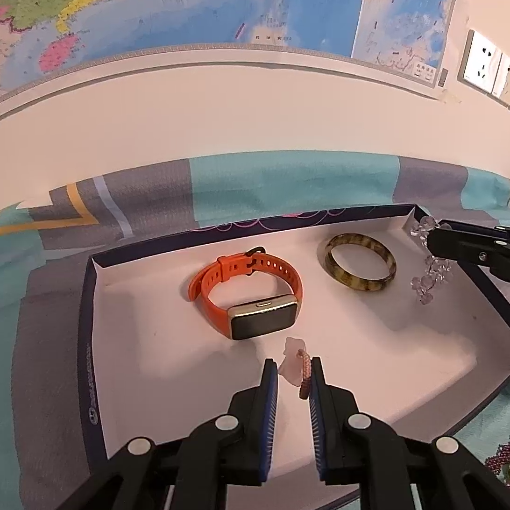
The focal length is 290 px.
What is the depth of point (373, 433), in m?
0.07
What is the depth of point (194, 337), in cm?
16.9
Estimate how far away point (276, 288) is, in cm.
20.4
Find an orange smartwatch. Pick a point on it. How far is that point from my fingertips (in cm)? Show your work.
Where the fingertips would meet: pixel (289, 368), depth ≈ 13.1 cm
Orange smartwatch: pixel (265, 316), depth ≈ 16.4 cm
Ahead = object depth - fingertip depth = 16.4 - 13.1 = 3.3 cm
Right of the fingertips ≈ -1.4 cm
Down from the fingertips ≈ -2.2 cm
Total distance = √(ahead² + right² + down²) = √(3.3² + (-1.4)² + (-2.2)²) = 4.2 cm
